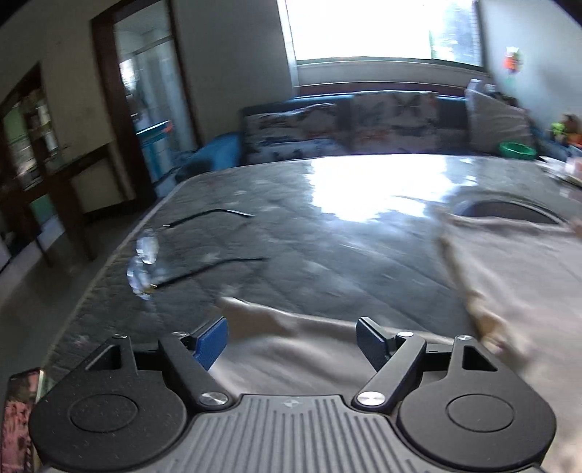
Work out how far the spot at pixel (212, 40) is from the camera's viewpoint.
About 142.8 cm.
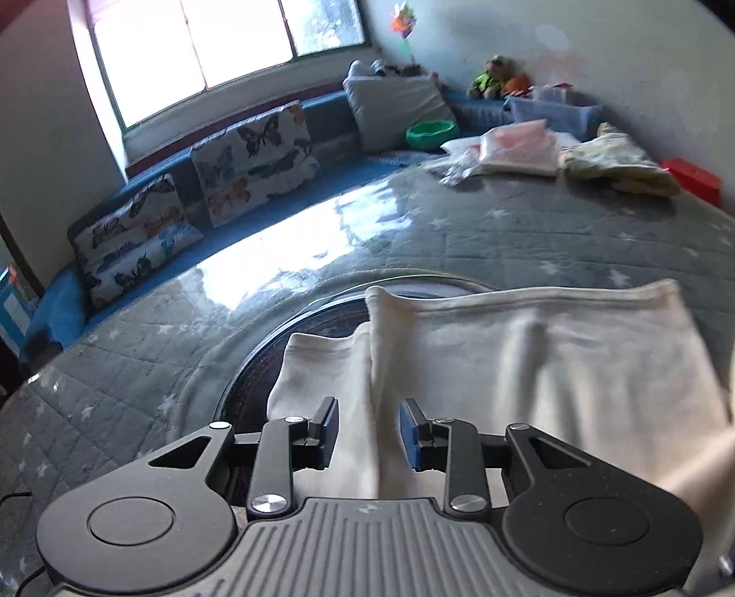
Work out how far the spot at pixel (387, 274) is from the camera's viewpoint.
About 32.0 cm.
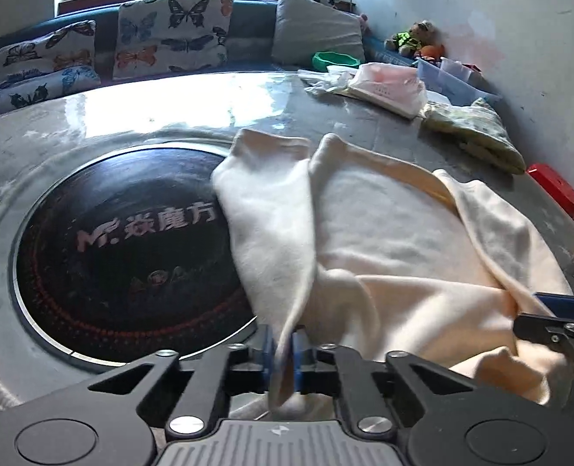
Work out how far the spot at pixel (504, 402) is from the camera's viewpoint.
About 5.6 cm.
